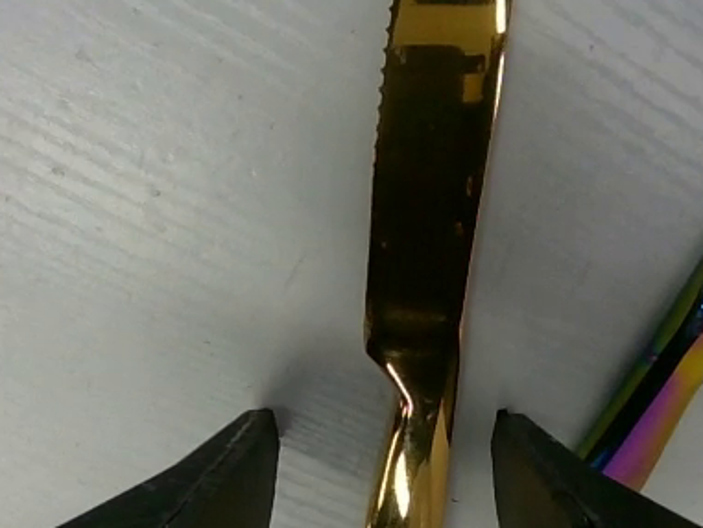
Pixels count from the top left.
> Looking at this photo, is pixel 572,410 farther from the camera than the gold knife seen at 434,163? Write 1 for yes and 0 for no.
1
> Estimate depth: pixel 233,349. Answer in a sentence.
The camera is 5.6 inches from pixel 233,349.
> what is distance of pixel 648,468 to the camera
Tell me briefly.
Close to 5.6 inches.
> Would you say pixel 21,141 sits under 2.1 inches away from the camera? Write 1 for yes and 0 for no.
0
> camera to pixel 410,82 distance pls
Tell me briefly.
Roughly 4.6 inches.
> camera to pixel 460,242 distance pls
Tell me briefly.
Depth: 5.0 inches.
